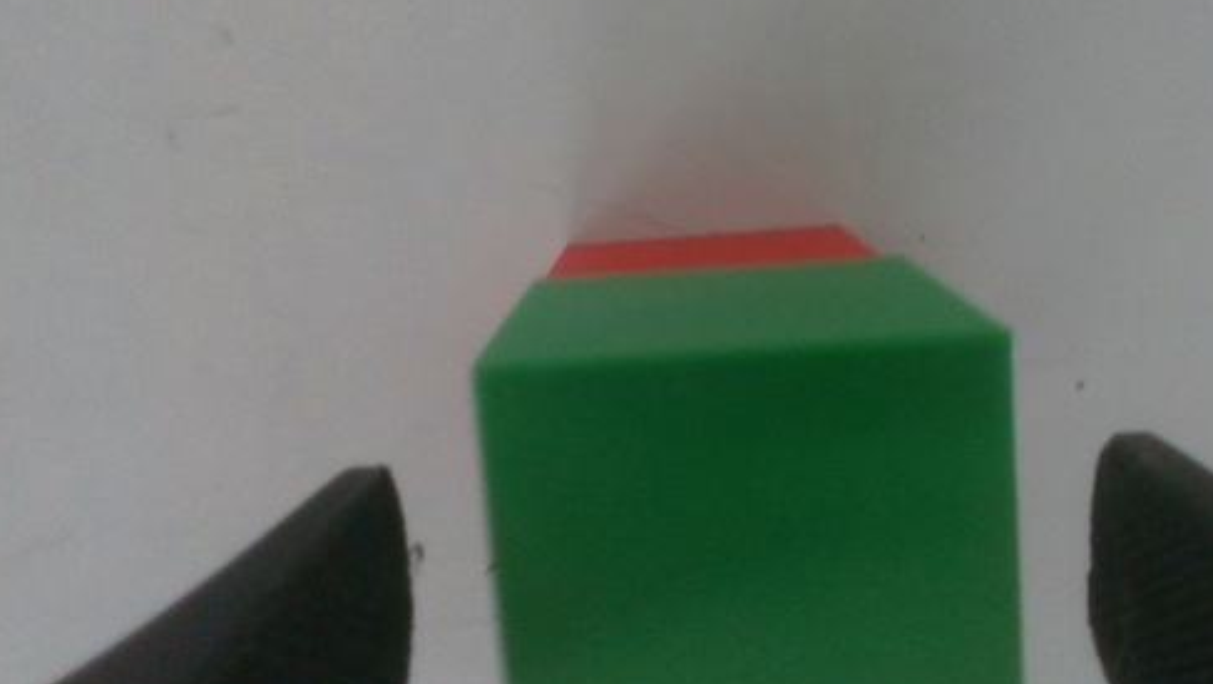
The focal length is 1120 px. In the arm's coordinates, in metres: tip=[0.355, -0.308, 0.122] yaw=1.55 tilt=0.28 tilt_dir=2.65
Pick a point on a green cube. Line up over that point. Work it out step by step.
Green cube: pixel (751, 473)
Where the gripper would land: (761, 541)
Offset right in the picture ≈ 0.000 m
Offset up in the picture ≈ 0.007 m
Picture right, in the arm's axes = (cos(yaw), sin(yaw)) = (cos(1.55), sin(1.55)) = (0.021, 1.000)
Picture up, in the arm's axes = (-sin(yaw), cos(yaw)) = (-1.000, 0.021)
Move = offset right · picture right + offset up · picture up = 0.000 · (0.021, 1.000) + 0.007 · (-1.000, 0.021) = (-0.007, 0.000) m
Target = tip + move = (0.355, -0.308) + (-0.007, 0.000) = (0.348, -0.308) m
Length of the move = √((-0.007)² + 0.000²) = 0.007 m
Already lined up (within 0.02 m)? 0.007 < 0.02, so yes
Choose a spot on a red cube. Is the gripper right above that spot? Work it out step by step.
Red cube: pixel (707, 249)
Where the gripper would land: (761, 541)
Offset right in the picture ≈ 0.003 m
Offset up in the picture ≈ 0.023 m
Picture right, in the arm's axes = (cos(yaw), sin(yaw)) = (cos(1.55), sin(1.55)) = (0.021, 1.000)
Picture up, in the arm's axes = (-sin(yaw), cos(yaw)) = (-1.000, 0.021)
Move = offset right · picture right + offset up · picture up = 0.003 · (0.021, 1.000) + 0.023 · (-1.000, 0.021) = (-0.023, 0.003) m
Target = tip + move = (0.355, -0.308) + (-0.023, 0.003) = (0.332, -0.305) m
Length of the move = √((-0.023)² + 0.003²) = 0.023 m
Lined up (within 0.02 m)? 0.023 ≥ 0.02, so no
